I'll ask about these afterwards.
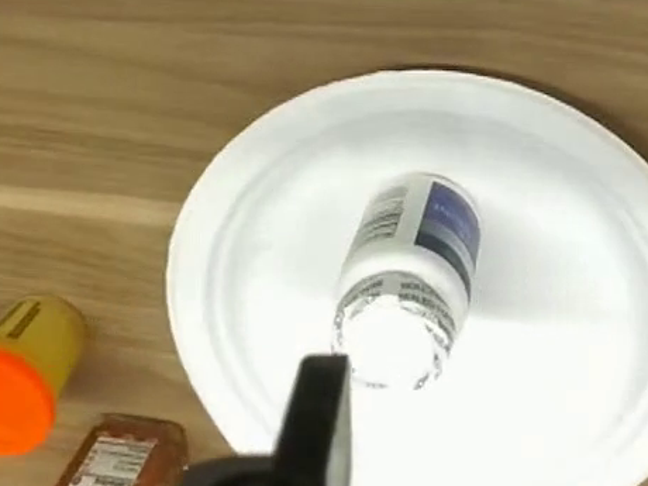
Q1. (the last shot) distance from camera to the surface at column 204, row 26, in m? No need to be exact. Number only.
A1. 0.39

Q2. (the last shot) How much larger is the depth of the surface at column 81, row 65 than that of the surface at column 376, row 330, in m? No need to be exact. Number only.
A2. 0.07

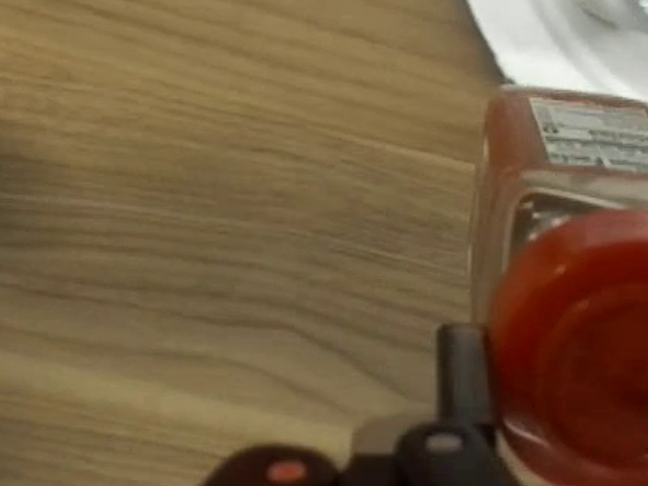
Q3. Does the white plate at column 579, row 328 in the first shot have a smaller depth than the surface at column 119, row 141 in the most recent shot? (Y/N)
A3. N

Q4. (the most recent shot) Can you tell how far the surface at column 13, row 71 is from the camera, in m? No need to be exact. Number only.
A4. 0.34

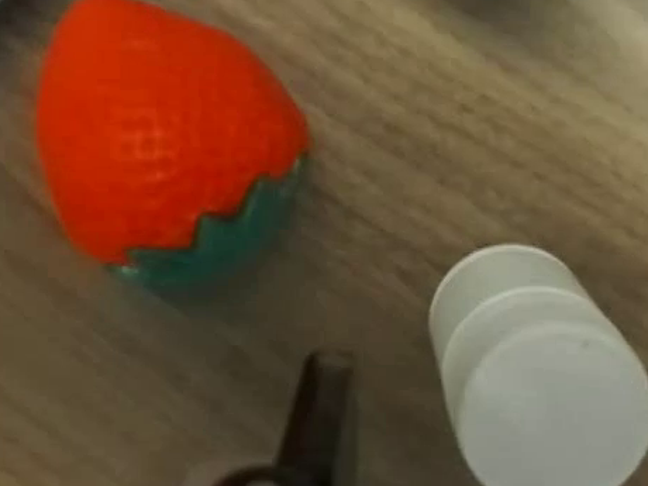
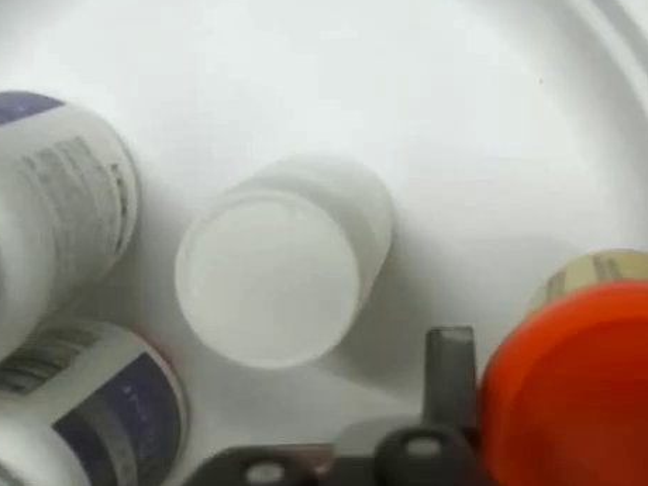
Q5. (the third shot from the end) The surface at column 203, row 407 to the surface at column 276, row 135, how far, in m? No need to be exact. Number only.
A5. 0.10

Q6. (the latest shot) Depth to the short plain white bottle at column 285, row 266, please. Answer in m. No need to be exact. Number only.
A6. 0.17

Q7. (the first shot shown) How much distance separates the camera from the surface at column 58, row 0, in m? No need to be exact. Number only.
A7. 0.39

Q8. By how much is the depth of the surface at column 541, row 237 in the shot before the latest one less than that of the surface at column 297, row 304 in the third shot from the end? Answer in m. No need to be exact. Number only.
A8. 0.15

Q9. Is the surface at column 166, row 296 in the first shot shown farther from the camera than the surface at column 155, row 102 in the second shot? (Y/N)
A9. Y

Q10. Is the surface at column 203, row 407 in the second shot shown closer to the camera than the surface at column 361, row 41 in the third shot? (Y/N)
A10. N

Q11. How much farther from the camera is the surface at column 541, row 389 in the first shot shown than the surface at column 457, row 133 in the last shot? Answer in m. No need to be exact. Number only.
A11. 0.21

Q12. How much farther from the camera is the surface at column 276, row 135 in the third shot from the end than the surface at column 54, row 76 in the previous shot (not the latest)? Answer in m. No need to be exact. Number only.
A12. 0.16

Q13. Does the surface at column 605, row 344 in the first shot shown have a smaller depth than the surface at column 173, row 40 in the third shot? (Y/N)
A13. N

